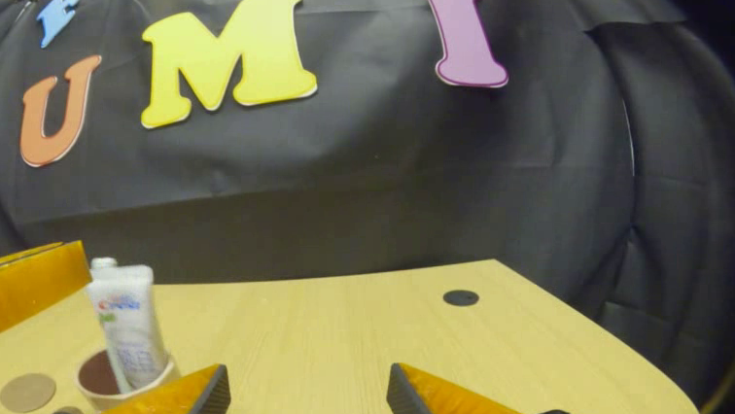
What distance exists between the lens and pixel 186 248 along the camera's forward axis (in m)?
0.511

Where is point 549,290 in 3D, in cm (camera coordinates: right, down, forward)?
(42.6, 19.3, 59.7)

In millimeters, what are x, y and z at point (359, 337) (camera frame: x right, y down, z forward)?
(-5, 173, 336)

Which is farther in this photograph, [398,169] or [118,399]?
[398,169]

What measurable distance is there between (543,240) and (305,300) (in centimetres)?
50.0

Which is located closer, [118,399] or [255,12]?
[118,399]

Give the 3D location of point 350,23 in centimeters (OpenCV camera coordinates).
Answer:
(-1.1, -40.0, 50.0)

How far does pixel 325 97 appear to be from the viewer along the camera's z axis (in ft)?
1.669

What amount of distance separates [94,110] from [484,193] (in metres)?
0.836

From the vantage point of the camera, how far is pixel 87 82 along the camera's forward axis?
1.455ft

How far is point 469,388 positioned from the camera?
22.9 centimetres

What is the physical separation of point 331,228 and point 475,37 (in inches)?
20.17

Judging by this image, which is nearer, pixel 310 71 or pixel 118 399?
pixel 118 399

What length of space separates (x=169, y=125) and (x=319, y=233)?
14.82 inches

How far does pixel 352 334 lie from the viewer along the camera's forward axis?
0.343 m

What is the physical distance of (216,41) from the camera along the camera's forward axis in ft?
1.593

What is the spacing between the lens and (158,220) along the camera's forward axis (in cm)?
49.2

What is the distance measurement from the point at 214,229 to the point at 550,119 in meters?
0.716

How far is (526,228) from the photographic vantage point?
576 mm

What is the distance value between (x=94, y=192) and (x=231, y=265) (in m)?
0.357

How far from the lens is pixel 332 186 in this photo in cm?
52.8
